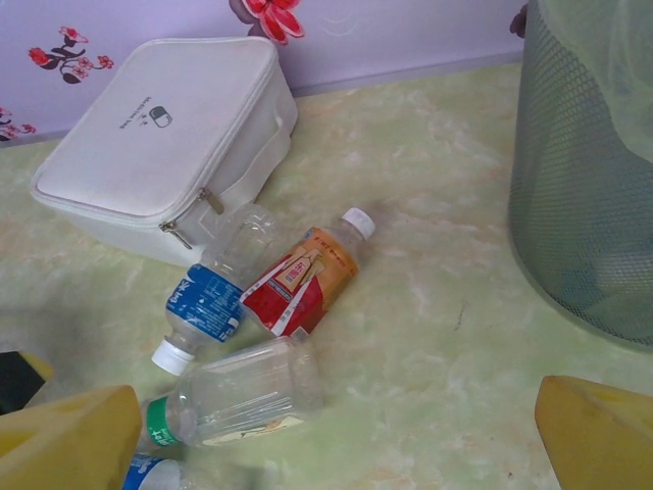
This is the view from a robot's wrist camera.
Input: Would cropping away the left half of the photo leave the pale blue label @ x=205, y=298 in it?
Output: no
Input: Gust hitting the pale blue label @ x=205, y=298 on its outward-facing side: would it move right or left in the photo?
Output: right
